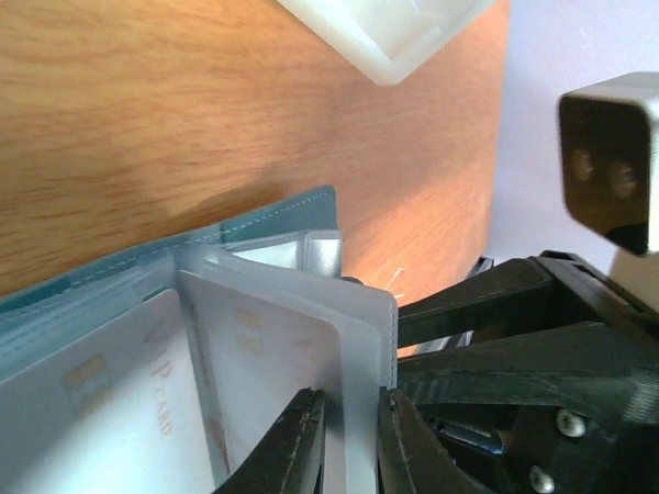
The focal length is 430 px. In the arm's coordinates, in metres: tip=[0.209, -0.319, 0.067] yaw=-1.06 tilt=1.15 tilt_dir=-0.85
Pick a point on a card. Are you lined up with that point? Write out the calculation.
Card: at (103, 447)
Where the gripper would land if lowered vertically: (350, 412)
Gap right in the image ≈ -0.025 m
Gap up in the image ≈ -0.009 m
Image right, in the arm's axes = (cos(yaw), sin(yaw)) = (cos(-1.06), sin(-1.06)) = (0.489, -0.872)
Image up, in the arm's axes = (-sin(yaw), cos(yaw)) = (0.872, 0.489)
Move = gap right × image right + gap up × image up = -0.025 × (0.489, -0.872) + (-0.009) × (0.872, 0.489) = (-0.020, 0.017) m
Goal = tip + move = (0.209, -0.319) + (-0.020, 0.017) = (0.189, -0.302) m
Distance to move = √((-0.020)² + 0.017²) = 0.026 m
Lined up (within 0.02 m)? 0.026 ≥ 0.02, so no
